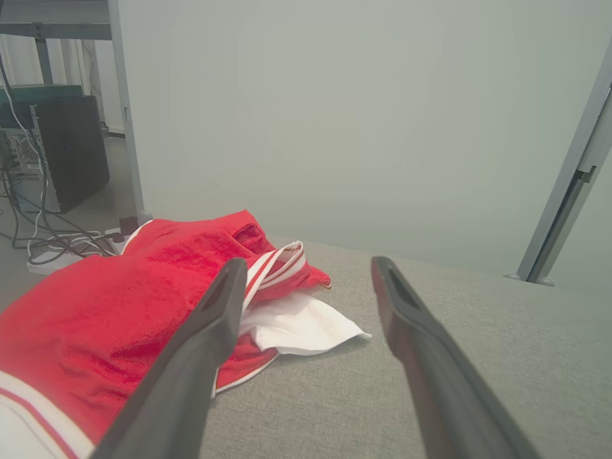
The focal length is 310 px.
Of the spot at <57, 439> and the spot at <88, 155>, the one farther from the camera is the spot at <88, 155>.
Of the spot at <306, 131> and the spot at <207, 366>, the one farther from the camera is the spot at <306, 131>.
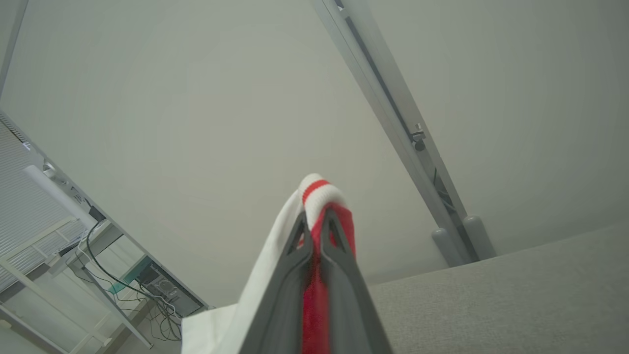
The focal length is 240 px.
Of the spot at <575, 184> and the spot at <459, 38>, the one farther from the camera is the spot at <575, 184>.
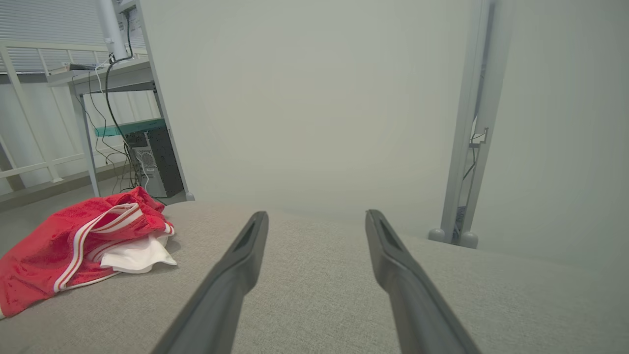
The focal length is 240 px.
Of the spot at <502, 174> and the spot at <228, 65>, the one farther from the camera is the spot at <228, 65>.
